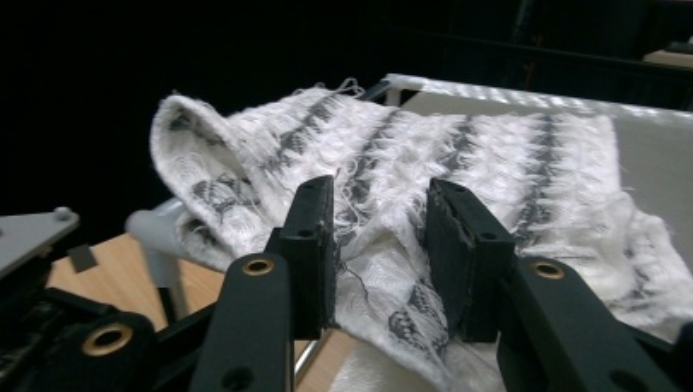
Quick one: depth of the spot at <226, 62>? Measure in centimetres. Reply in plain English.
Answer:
The spot at <226, 62> is at a depth of 109.6 centimetres.
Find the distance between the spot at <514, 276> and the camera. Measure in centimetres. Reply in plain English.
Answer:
The spot at <514, 276> is at a depth of 7.1 centimetres.
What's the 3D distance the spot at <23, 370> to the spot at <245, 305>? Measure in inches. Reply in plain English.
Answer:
A string stretched from the spot at <23, 370> to the spot at <245, 305> would measure 6.7 inches.
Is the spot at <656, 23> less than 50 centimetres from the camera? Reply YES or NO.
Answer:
NO
